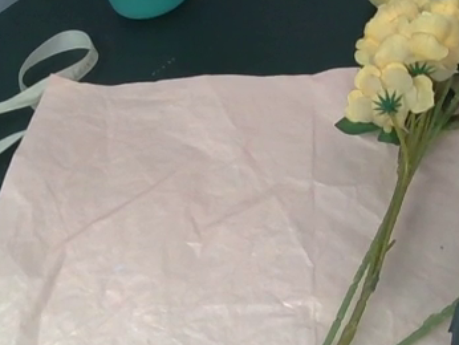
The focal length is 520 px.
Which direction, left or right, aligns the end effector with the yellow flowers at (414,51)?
right
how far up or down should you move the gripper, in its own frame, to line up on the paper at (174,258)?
down: 18.9 centimetres
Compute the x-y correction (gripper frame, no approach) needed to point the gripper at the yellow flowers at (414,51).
right: 14.9 centimetres, down: 3.4 centimetres
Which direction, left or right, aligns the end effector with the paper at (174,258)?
left
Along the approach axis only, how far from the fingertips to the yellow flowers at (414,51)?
29.0 centimetres
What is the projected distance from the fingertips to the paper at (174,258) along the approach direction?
25.2 centimetres
